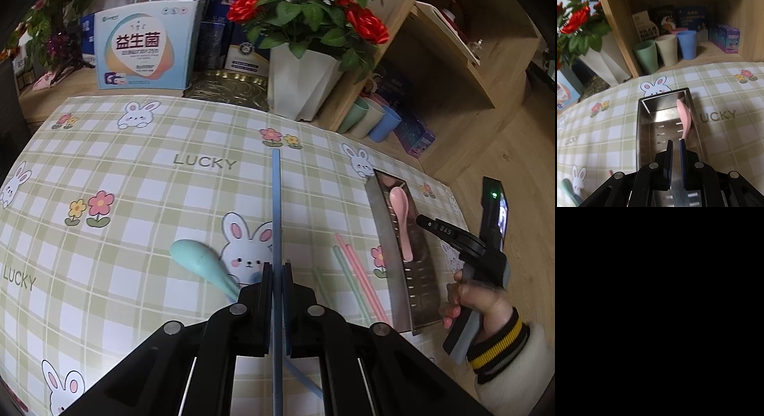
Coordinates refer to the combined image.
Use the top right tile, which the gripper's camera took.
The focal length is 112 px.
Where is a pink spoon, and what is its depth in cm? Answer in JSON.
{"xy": [685, 114], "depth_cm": 17.7}
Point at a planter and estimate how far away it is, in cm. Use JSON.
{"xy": [608, 65], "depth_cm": 27.4}
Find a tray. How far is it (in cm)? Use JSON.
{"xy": [644, 134], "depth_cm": 18.2}
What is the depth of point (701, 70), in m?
0.291
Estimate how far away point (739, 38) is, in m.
0.312
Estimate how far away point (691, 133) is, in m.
0.180
